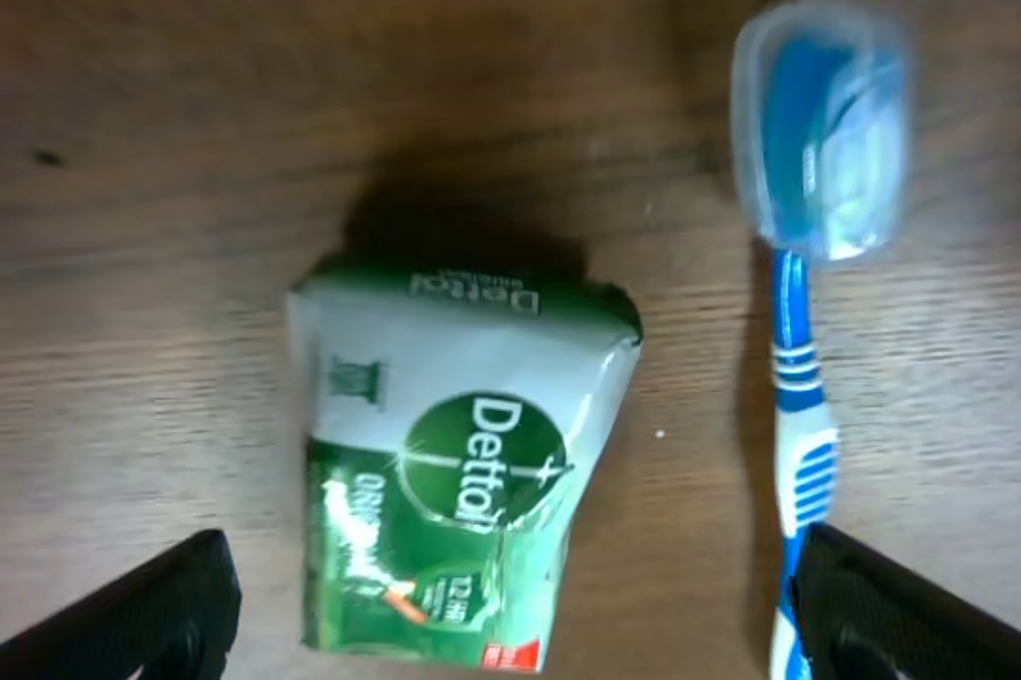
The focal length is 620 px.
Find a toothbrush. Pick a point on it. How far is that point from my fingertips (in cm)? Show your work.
Where the fingertips would meet: pixel (515, 560), depth ≈ 9.5 cm
Toothbrush: pixel (807, 434), depth ≈ 12.7 cm
Forward = object depth - fingertip depth = 12.7 - 9.5 = 3.2 cm
Right of the fingertips ≈ 6.0 cm
Down from the fingertips ≈ -1.5 cm
Distance = sqrt(forward^2 + right^2 + down^2) = sqrt(3.2^2 + 6.0^2 + (-1.5)^2) = 7.0 cm
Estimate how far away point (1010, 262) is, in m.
0.122
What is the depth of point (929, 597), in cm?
6.9
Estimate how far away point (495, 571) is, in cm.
11.3
